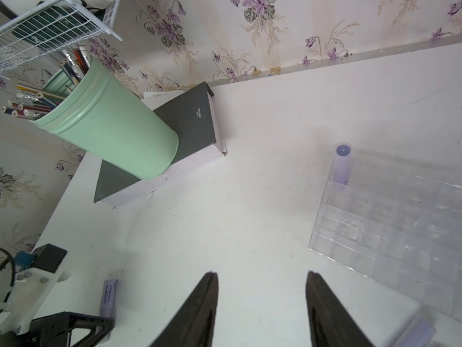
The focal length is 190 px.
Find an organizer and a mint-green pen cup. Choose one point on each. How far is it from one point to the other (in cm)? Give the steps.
Organizer: pixel (417, 232), depth: about 22.9 cm
Mint-green pen cup: pixel (103, 119), depth: about 25.0 cm
Difference across the image: about 40.8 cm
Depth difference = 25.0 - 22.9 = 2.1 cm
Straight-line distance = sqrt(difference across the image^2 + depth difference^2) = sqrt(40.8^2 + 2.1^2) = 40.9 cm
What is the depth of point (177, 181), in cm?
38.4
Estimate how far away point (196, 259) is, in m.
0.304
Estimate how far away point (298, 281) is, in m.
0.248
